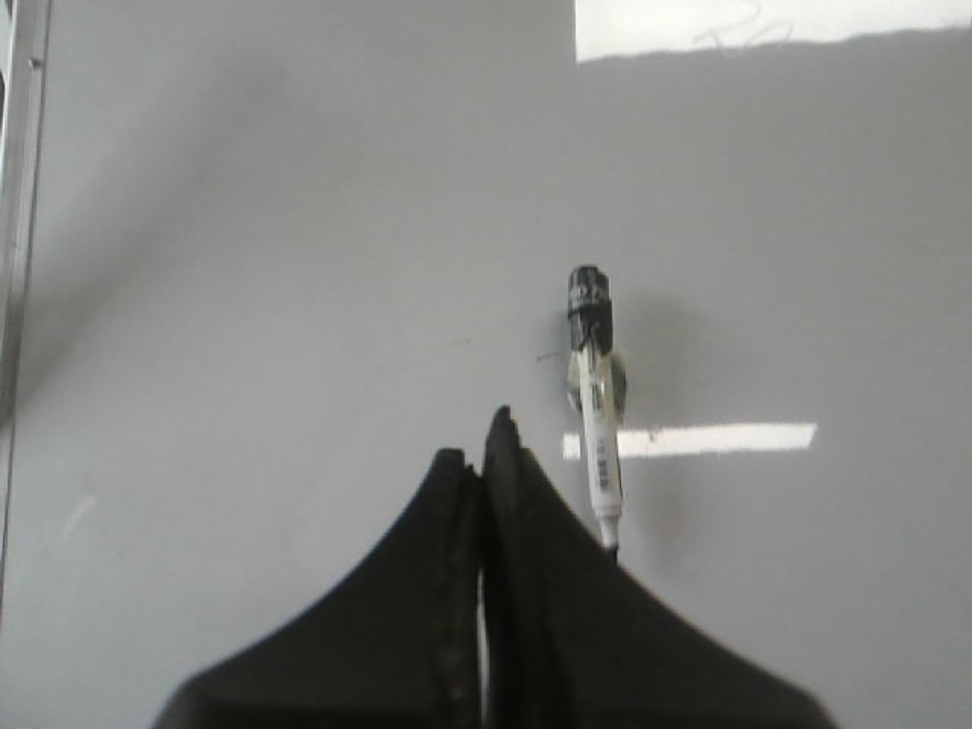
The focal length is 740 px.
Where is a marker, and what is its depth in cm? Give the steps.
Location: (596, 375)
Opposite edges: (596, 268), (596, 517)
Apparent size = 517 - 268 = 249 px
Physical size ≈ 11.6 cm
Depth = focal length × physical size / apparent size = 740 × 11.6 / 249 = 34.5 cm
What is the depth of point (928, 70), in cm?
40.6
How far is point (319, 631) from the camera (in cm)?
6.4
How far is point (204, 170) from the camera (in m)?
0.415
